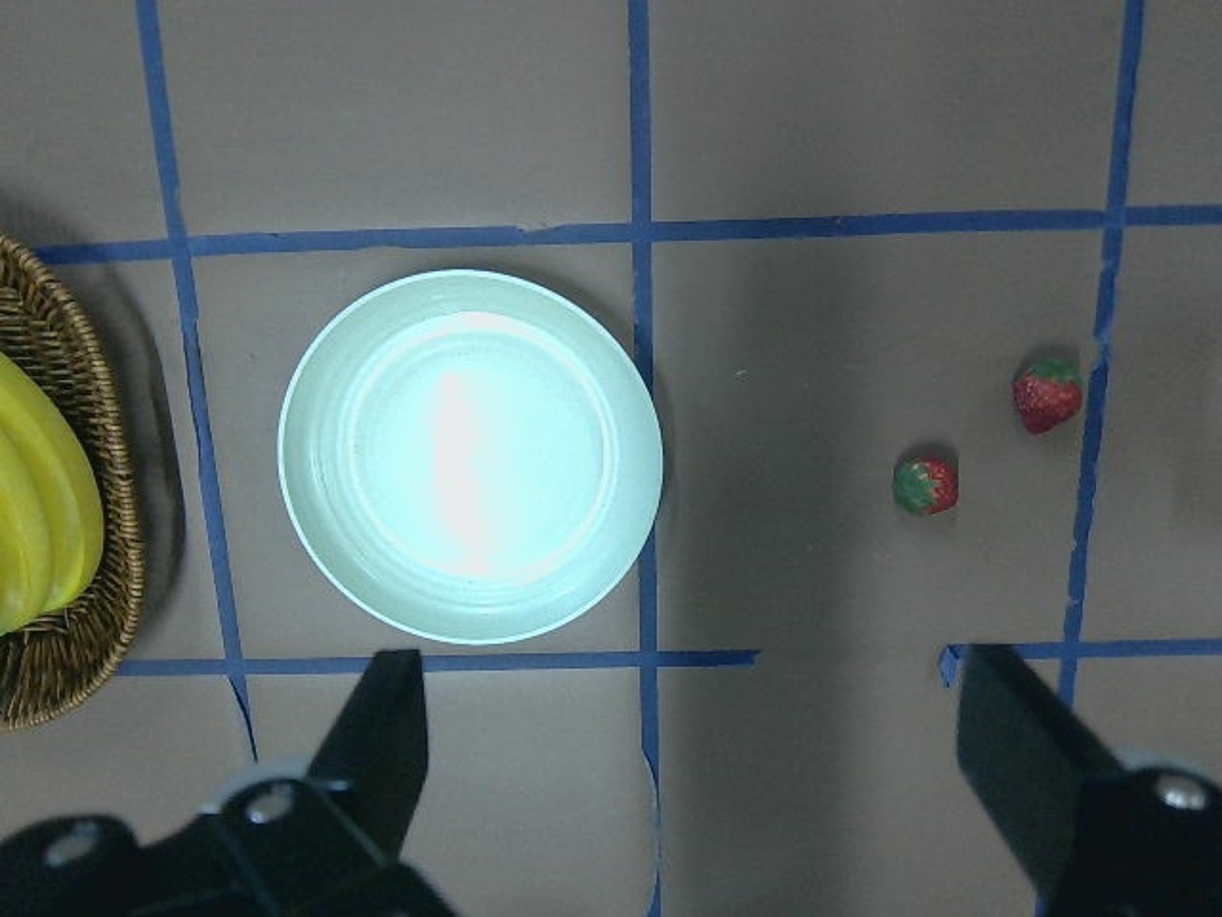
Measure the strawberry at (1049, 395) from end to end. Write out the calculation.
True span ≈ 3.2 cm
Opposite edges: (1033, 363), (1062, 421)
Span in the image = √((1062 - 1033)² + (421 - 363)²) = 65 px
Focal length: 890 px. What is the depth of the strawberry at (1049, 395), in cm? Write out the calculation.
Distance from the camera = focal length × true span / span in the image = 890 × 3.2 / 65 = 43.8 cm
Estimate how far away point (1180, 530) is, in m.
0.487
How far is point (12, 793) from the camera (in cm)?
53.2
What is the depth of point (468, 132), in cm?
43.9
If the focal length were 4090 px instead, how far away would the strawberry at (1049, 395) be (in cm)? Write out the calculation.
Distance from the camera = focal length × true span / span in the image = 4090 × 3.2 / 65 = 201.4 cm
